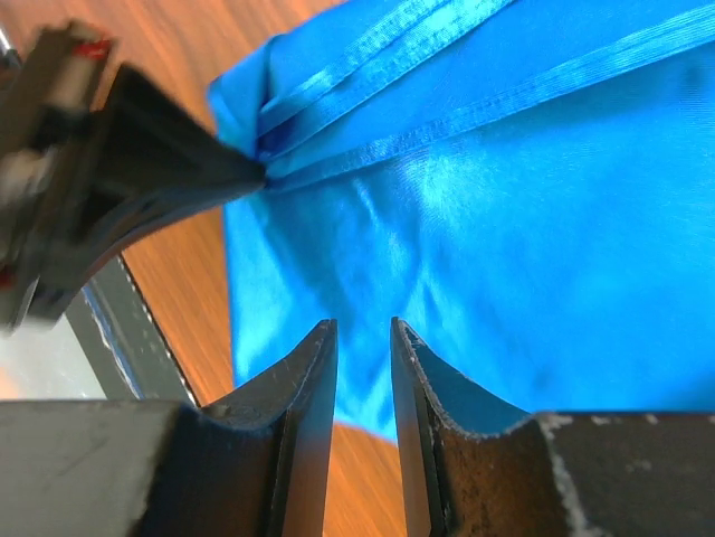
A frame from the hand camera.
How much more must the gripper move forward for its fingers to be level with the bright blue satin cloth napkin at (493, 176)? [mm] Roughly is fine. about 61mm
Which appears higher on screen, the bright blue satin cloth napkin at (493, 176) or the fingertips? the bright blue satin cloth napkin at (493, 176)
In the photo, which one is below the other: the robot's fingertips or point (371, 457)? point (371, 457)
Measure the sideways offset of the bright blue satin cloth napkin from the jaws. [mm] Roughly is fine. right: 52mm
